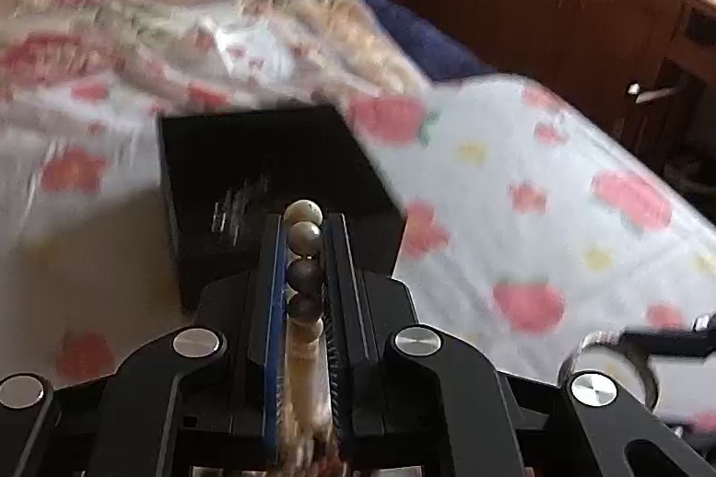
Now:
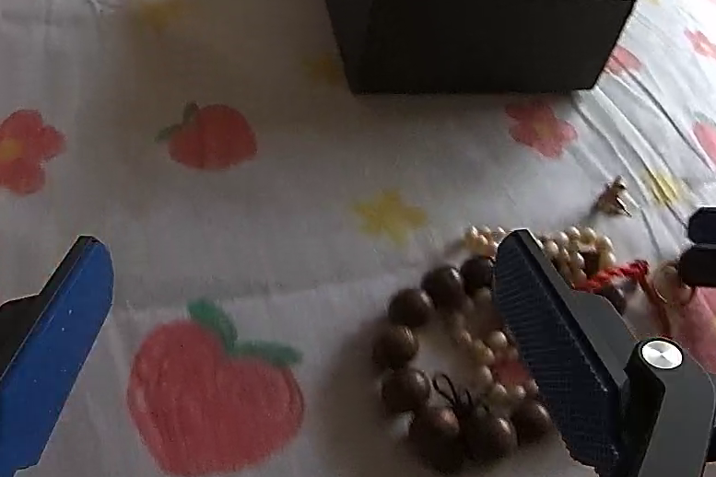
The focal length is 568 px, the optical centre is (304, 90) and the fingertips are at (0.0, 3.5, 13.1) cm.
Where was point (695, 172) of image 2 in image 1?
[485, 336]
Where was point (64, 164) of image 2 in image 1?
out of view
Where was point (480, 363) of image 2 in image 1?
out of view
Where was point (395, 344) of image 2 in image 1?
out of view
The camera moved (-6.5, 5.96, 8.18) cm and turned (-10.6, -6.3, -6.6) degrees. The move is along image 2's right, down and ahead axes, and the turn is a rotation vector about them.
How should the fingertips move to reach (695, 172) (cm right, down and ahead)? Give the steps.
In image 1: (485, 336)
Lens distortion: too large to triangulate
Depth ≈ 22.6 cm
Right of the camera ≈ 18.9 cm
Down from the camera ≈ 4.0 cm
From the fingertips = (right, down, depth) − fingertips = (18.9, 4.0, 22.6) − (0.0, 3.5, 13.1) = (18.9, 0.5, 9.5) cm
If I closed now, would that point be between the fingertips? no
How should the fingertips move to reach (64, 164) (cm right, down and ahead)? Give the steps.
In image 1: out of view, so can't triangulate
Depth ≈ 19.3 cm
Right of the camera ≈ -8.8 cm
Down from the camera ≈ 2.7 cm
From the fingertips = (right, down, depth) − fingertips = (-8.8, 2.7, 19.3) − (0.0, 3.5, 13.1) = (-8.8, -0.8, 6.2) cm
If I closed now, would that point be between the fingertips? no
